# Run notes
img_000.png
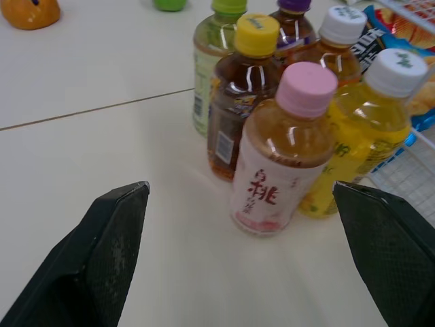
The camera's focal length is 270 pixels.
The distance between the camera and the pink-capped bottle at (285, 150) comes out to 16.5cm.
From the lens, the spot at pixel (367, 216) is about 8.1cm away.
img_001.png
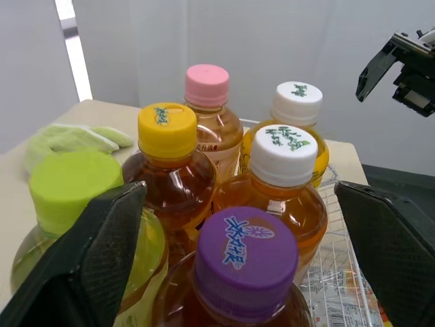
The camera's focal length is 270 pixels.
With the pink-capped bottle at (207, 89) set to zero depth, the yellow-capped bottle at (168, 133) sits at -4.2cm.
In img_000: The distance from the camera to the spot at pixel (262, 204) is 20.5cm.
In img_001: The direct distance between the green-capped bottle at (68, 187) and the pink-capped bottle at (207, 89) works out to 11.0cm.
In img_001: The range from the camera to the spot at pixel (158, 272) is 11.7cm.
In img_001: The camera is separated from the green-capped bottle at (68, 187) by 9.1cm.
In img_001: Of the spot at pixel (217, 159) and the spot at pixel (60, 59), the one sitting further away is the spot at pixel (60, 59).
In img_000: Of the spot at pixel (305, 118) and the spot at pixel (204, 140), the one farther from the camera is the spot at pixel (204, 140).
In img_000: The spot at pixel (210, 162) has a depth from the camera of 28.7cm.
